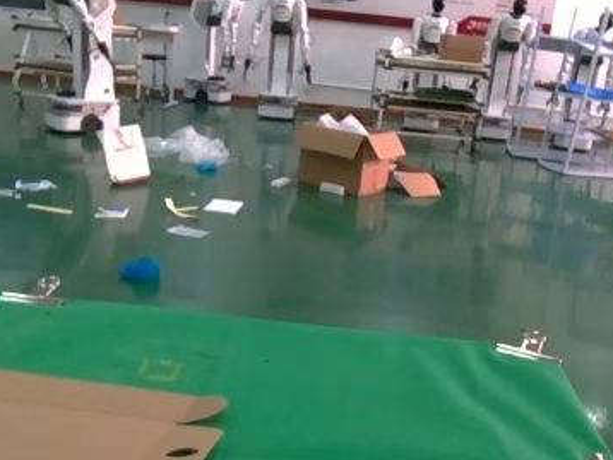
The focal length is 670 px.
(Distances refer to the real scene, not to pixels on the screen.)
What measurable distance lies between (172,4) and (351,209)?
11.028 feet

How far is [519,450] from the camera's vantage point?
1.893 feet

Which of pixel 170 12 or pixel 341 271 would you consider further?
pixel 170 12

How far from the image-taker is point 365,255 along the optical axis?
3423mm

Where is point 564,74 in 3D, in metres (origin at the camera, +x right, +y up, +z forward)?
(2.208, 1.331, 5.754)

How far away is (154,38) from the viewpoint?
6339 mm

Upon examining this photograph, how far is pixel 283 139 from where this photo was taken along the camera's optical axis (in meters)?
5.809

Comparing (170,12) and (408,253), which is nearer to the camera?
(408,253)

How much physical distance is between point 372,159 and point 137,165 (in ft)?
4.809

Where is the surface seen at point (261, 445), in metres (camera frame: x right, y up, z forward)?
(-0.038, -0.184, 0.561)

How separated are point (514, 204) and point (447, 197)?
0.451 meters

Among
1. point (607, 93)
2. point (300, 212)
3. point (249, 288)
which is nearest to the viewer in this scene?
point (249, 288)

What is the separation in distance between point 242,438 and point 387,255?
9.577ft

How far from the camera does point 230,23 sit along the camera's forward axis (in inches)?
250.00

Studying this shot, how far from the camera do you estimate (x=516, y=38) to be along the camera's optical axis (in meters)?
5.811

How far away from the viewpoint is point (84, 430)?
53.0 centimetres

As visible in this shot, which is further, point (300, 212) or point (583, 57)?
point (583, 57)

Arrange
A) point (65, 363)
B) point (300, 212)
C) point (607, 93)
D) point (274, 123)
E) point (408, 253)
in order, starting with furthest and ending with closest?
1. point (274, 123)
2. point (607, 93)
3. point (300, 212)
4. point (408, 253)
5. point (65, 363)

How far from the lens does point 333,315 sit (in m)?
2.719

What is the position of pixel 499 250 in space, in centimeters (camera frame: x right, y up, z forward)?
(106.6, -11.6, 368.2)

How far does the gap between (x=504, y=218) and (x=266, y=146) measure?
2.091 metres

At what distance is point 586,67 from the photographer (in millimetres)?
5520

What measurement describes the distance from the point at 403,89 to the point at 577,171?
177.9 centimetres
